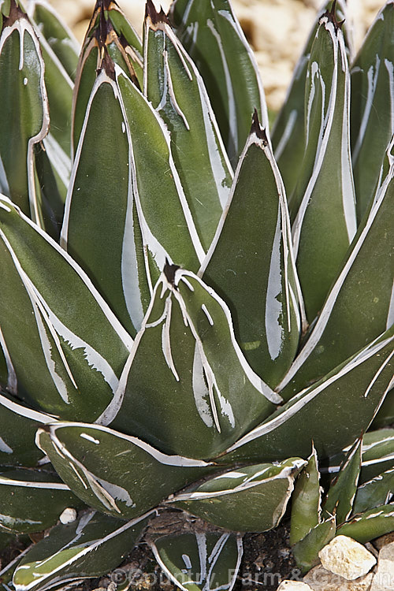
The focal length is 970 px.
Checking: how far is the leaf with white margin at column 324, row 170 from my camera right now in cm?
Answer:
47.5 centimetres.
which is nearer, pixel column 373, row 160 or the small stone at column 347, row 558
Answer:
The small stone at column 347, row 558.
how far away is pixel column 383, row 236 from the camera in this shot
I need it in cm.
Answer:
43.2 centimetres.
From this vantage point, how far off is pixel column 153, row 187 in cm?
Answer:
44.7 centimetres.
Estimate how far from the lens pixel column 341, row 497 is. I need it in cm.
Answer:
43.9 centimetres.
